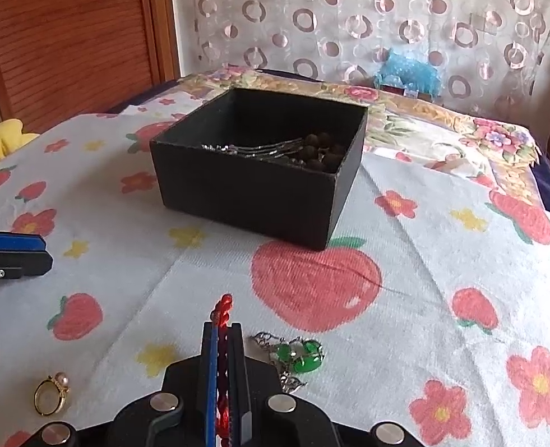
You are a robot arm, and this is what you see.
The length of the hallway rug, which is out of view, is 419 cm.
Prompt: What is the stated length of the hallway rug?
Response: 419 cm.

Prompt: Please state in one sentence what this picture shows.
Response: The picture shows a gripper above a patterned tablecloth on which an open container and several pieces of jewelry are placed.

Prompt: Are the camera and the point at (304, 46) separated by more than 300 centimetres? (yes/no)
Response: no

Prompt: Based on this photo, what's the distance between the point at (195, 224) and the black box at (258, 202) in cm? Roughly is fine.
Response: Looks like 5 centimetres.

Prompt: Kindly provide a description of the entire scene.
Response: A surface covered with a pale cloth printed with fruit and flowers holds an open black box containing jewelry, with a ring and a green-and-silver trinket lying nearby. The dark jaws of a gripper enter from the bottom edge, with a red twisted strand between them. Behind the surface are a patterned curtain and, to the left, a brown wooden panel.

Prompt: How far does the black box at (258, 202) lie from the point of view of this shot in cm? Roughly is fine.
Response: Maybe 21 centimetres.

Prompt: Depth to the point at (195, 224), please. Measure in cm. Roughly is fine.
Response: 24 centimetres, roughly.

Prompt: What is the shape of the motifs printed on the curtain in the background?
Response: The motifs are ring-shaped circles.

